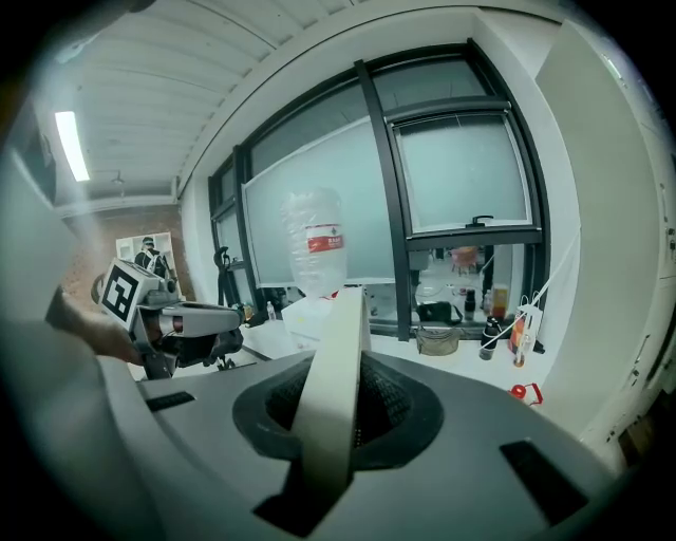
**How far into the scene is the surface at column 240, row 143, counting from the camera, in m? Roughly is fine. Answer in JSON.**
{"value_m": 1.54}

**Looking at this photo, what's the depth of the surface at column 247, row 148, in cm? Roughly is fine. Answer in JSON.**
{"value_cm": 162}

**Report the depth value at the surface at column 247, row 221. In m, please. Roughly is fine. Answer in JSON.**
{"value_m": 1.75}

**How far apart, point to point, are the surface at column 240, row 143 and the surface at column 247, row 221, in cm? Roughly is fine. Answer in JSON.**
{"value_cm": 108}

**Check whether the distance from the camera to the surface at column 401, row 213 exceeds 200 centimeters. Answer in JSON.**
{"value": false}

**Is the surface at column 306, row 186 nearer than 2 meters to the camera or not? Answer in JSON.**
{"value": true}

